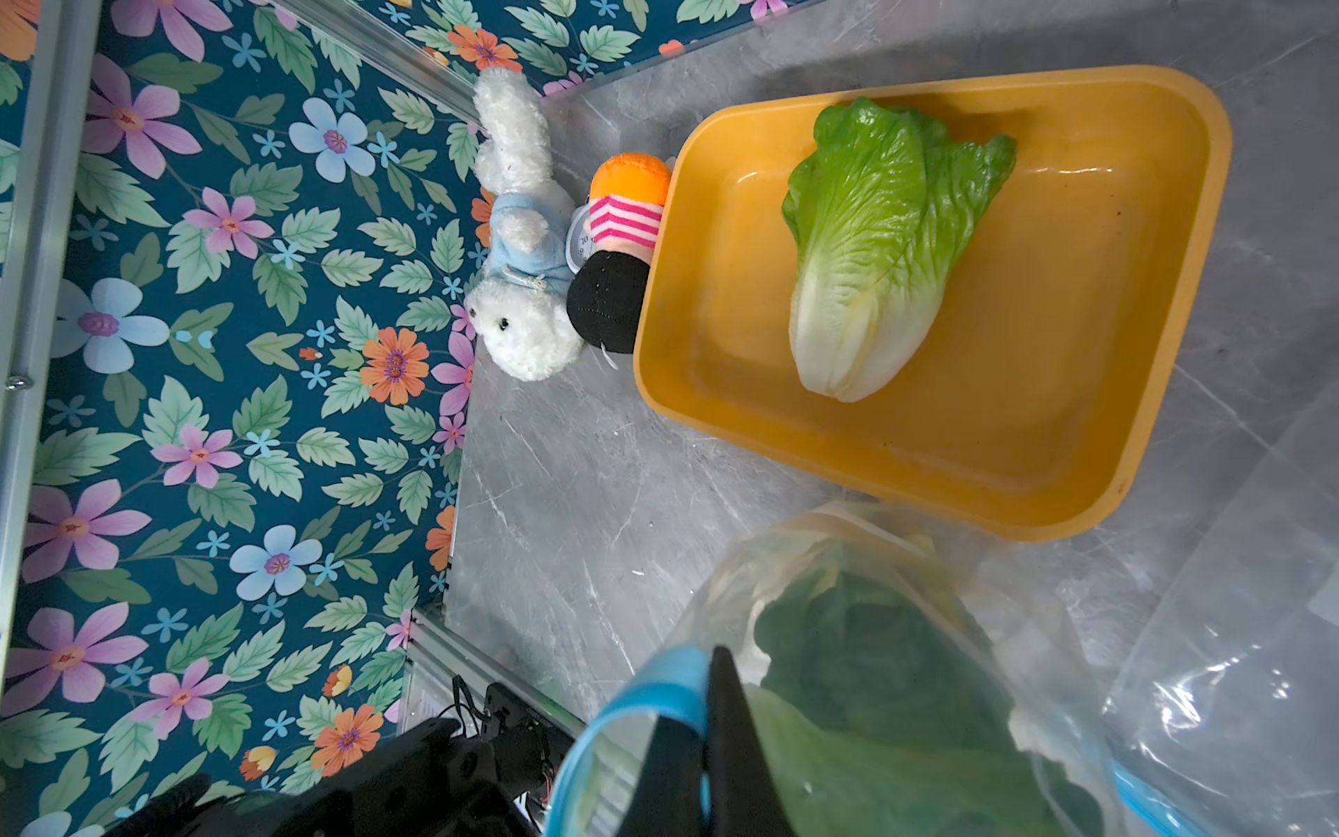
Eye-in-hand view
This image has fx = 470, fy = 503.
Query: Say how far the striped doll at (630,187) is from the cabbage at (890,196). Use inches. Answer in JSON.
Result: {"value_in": 8.7}
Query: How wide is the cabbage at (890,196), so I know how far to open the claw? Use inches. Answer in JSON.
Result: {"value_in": 5.2}
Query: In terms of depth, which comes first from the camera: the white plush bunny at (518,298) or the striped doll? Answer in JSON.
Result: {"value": "striped doll"}
